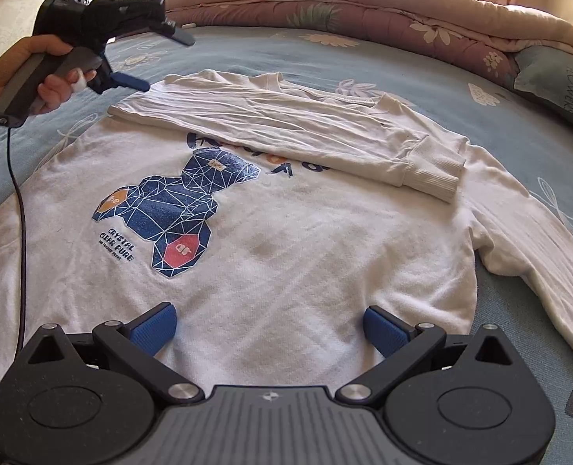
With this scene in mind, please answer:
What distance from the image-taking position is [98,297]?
0.143 metres

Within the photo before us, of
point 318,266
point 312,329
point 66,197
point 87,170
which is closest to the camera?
point 312,329

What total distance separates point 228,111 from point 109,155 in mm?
140

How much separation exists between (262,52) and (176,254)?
1.630 feet

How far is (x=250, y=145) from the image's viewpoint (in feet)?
0.812

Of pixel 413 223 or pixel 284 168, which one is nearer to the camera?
pixel 413 223

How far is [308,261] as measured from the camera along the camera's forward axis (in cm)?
16.7

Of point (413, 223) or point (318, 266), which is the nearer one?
point (318, 266)

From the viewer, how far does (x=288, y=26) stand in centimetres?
75.5

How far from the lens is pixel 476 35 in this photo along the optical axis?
53.9cm

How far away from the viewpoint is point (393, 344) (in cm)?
10.3

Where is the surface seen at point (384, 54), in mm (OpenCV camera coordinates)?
(230, -410, 557)

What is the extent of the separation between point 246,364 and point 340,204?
122mm

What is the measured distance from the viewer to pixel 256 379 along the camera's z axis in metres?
0.122

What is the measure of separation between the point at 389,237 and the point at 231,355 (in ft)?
0.386

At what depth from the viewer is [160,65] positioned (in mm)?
482

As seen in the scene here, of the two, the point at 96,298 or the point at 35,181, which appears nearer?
the point at 96,298

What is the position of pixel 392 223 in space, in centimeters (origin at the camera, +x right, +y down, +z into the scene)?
(7.1, -0.6, 18.7)

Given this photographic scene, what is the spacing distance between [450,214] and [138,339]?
0.209 m

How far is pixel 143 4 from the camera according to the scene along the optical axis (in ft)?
0.611

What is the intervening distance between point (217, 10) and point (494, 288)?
1.130 metres

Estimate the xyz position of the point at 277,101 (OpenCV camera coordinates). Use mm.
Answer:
(-9, -154, 318)

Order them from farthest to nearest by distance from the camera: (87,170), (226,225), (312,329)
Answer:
(87,170), (226,225), (312,329)
